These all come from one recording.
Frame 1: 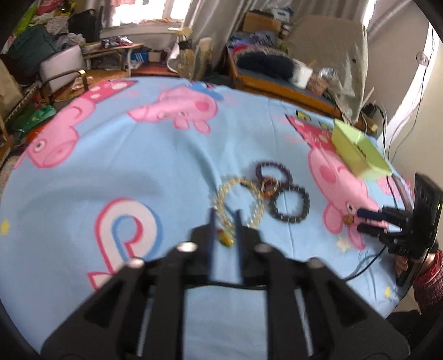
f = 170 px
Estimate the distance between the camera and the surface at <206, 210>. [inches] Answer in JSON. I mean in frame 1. {"answer_in": 6.9}
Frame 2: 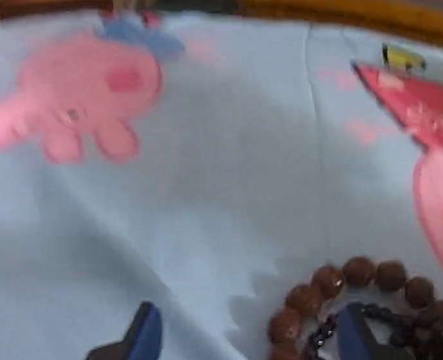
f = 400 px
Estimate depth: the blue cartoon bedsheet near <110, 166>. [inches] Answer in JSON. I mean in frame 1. {"answer_in": 6.9}
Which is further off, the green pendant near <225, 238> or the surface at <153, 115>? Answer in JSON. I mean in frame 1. {"answer": "surface at <153, 115>"}
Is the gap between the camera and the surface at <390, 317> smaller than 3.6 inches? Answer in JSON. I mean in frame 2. {"answer": false}
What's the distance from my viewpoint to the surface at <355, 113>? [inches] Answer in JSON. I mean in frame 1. {"answer_in": 18.8}
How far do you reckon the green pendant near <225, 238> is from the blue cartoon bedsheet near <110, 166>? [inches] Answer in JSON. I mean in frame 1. {"answer_in": 6.3}
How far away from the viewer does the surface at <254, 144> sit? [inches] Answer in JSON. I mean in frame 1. {"answer_in": 10.6}
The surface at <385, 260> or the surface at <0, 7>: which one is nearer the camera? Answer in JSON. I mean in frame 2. {"answer": "surface at <385, 260>"}
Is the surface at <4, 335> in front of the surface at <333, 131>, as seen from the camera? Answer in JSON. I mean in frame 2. {"answer": true}
